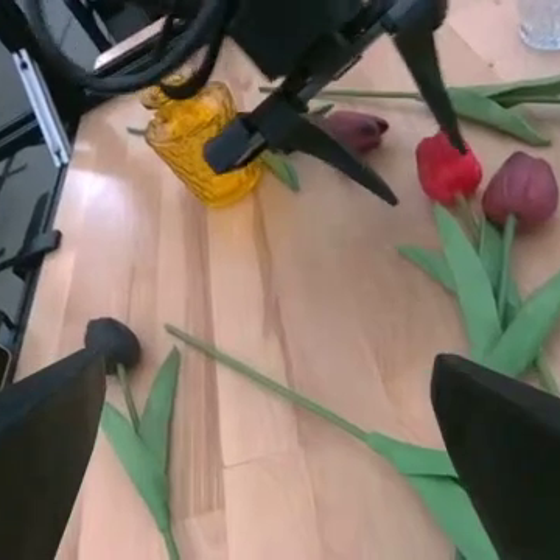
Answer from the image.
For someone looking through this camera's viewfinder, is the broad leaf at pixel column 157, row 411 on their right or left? left
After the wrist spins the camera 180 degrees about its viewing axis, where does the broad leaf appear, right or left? right
